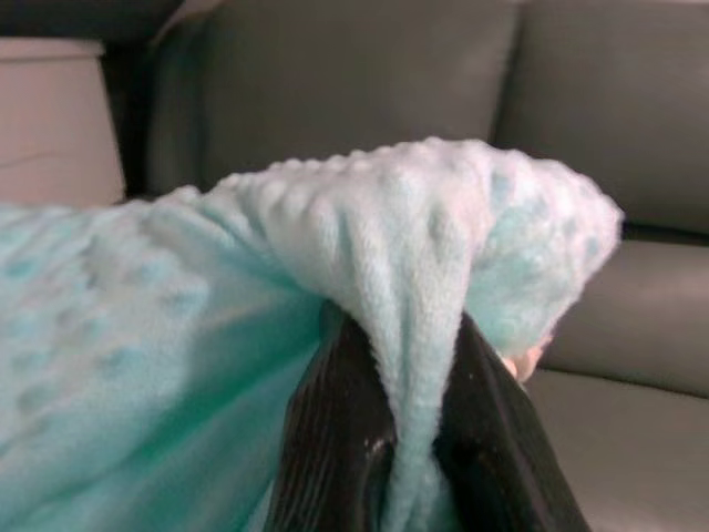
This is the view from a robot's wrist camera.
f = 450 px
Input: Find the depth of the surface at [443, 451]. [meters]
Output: 0.061 m
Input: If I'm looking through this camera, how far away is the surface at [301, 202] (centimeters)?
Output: 9.8 cm
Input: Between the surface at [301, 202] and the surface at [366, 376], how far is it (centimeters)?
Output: 4.6 cm
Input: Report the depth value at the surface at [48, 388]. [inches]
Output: 3.6 in
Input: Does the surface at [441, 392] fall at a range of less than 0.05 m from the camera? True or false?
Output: false
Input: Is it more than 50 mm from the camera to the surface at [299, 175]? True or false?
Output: true
